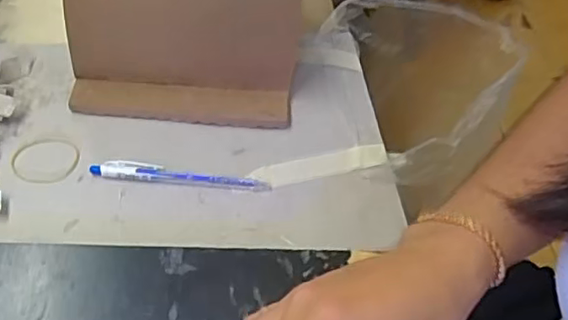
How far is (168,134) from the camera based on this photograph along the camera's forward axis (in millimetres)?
484

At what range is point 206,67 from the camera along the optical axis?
0.512 m

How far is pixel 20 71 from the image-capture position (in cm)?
49.6

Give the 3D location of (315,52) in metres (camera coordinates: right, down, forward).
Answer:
(0.027, -0.098, 0.542)

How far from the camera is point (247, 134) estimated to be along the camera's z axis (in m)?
0.489

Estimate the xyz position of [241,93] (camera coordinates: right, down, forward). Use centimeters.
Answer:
(-3.7, -5.6, 49.6)

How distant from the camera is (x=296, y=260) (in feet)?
1.339

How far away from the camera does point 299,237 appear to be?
0.448m

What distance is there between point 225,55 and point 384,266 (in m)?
0.259

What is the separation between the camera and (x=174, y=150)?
480 mm

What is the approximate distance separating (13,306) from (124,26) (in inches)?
9.28

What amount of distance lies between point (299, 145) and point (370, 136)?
0.192 feet

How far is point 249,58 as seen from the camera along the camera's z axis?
0.523 meters

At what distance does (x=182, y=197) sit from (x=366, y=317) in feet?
0.649

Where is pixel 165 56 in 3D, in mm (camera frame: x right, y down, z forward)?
(-103, -89, 496)

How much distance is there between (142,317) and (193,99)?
0.625ft

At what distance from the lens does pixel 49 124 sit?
0.477m

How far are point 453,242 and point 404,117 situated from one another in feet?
1.345
